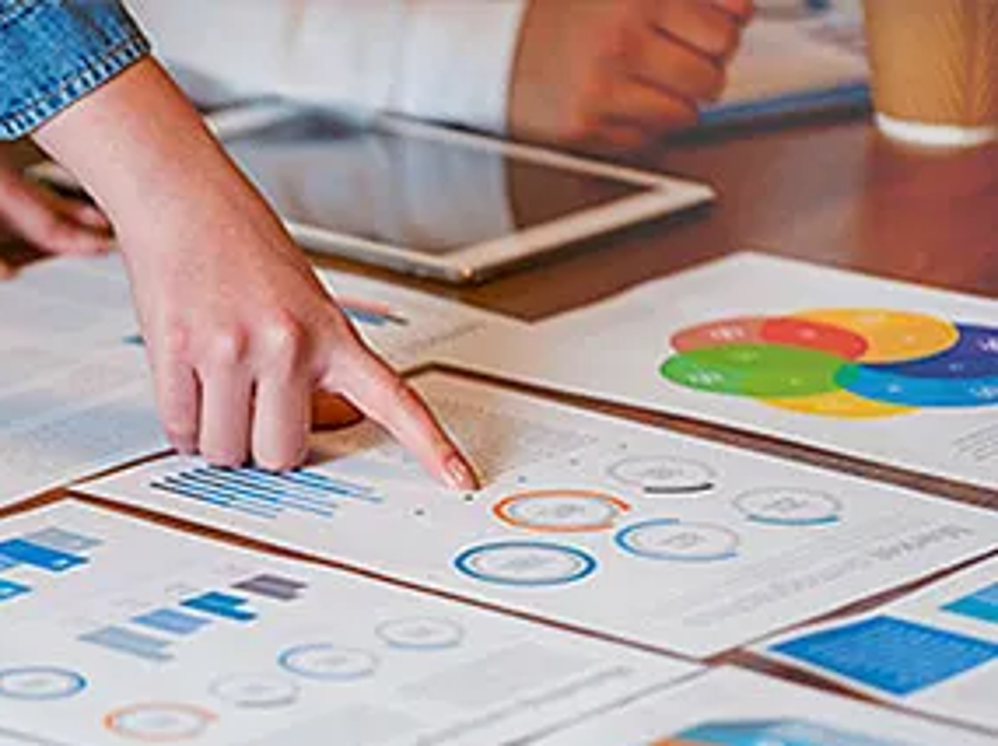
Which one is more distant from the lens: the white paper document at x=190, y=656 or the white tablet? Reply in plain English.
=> Of the white paper document at x=190, y=656 and the white tablet, the more distant from the viewpoint is the white tablet.
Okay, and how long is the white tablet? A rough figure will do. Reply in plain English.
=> Along its longest axis, the white tablet measures 0.3m.
